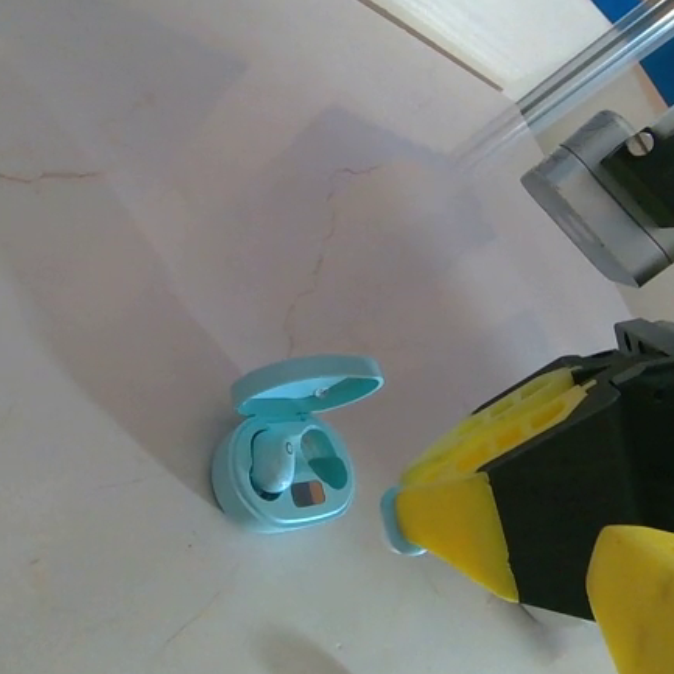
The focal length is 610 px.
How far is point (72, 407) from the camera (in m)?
0.190
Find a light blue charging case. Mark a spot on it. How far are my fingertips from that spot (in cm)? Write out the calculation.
Where the fingertips would meet: pixel (283, 559), depth ≈ 9.4 cm
Light blue charging case: pixel (280, 472), depth ≈ 20.0 cm
Forward = object depth − fingertip depth = 20.0 − 9.4 = 10.6 cm
Right of the fingertips ≈ 0.1 cm
Down from the fingertips ≈ 1.1 cm
Total distance = √(forward² + right² + down²) = √(10.6² + 0.1² + 1.1²) = 10.7 cm
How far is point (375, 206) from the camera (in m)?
0.388
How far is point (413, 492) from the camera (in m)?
0.175
